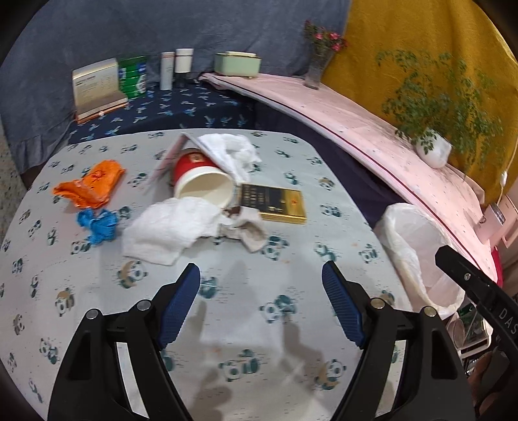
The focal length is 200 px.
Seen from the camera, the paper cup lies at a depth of 21.8 cm.
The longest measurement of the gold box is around 9.0 cm.
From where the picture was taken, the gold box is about 27.2 cm away.
